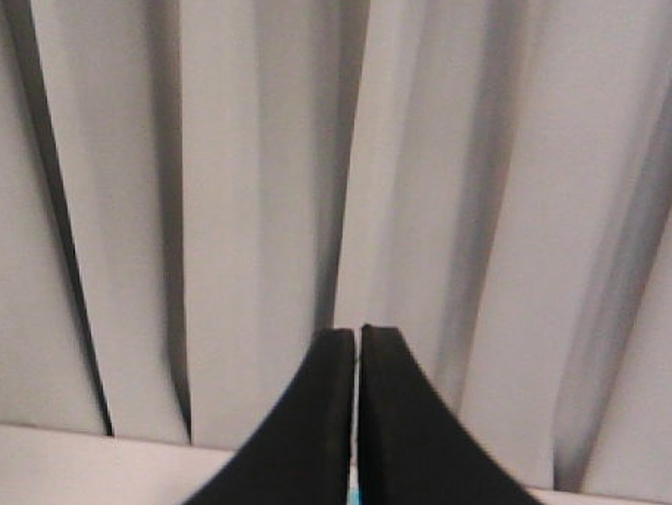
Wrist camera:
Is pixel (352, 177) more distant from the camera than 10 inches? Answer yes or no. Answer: yes
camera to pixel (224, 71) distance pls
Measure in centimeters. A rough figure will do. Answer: Close to 47 centimeters.
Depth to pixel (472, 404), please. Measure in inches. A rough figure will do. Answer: 25 inches.
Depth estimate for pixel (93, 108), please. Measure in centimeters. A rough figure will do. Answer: Looks like 51 centimeters.
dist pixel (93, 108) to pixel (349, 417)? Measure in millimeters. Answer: Straight line: 466 millimeters.
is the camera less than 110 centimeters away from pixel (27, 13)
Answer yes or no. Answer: yes
